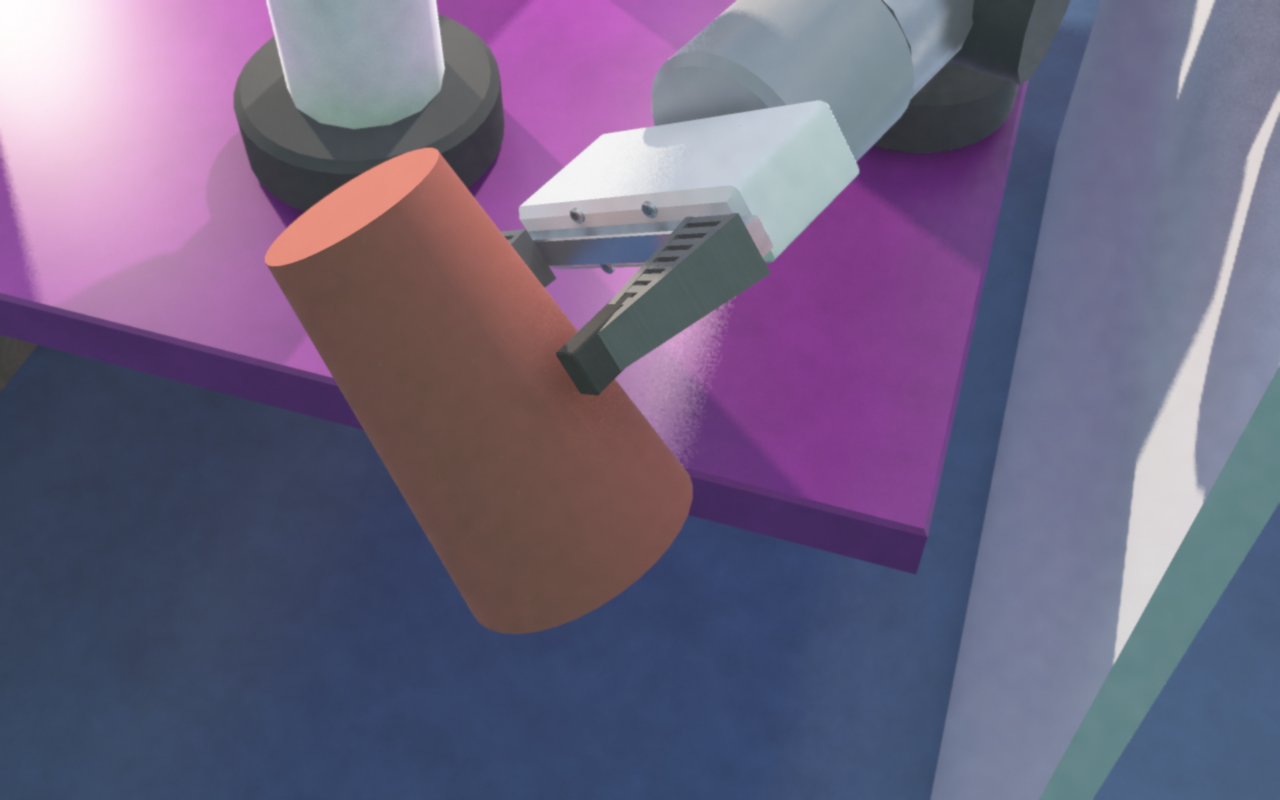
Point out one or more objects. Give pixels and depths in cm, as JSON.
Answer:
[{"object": "cup", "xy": [478, 397], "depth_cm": 34.0}]

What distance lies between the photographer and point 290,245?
1.128 feet

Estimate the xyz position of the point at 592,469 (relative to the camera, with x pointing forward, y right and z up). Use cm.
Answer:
(35.5, -1.2, -1.8)

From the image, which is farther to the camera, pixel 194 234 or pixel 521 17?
pixel 521 17

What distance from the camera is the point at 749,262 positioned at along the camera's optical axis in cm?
35.3

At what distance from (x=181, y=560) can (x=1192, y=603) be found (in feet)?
3.526

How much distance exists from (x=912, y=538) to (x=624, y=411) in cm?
18.9

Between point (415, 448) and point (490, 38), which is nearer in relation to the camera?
point (415, 448)

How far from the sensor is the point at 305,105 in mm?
604

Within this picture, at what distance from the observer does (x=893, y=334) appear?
1.887 feet

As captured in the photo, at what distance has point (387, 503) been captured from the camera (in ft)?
4.549

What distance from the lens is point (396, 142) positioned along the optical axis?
1.959 ft

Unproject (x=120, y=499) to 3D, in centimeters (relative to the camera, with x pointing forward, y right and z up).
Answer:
(138.9, -51.8, -9.9)

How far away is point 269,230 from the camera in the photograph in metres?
0.613

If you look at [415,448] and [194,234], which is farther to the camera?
[194,234]

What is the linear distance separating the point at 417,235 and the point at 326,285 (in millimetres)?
25

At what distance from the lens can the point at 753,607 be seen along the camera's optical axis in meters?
1.313

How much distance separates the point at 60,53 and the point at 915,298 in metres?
0.437
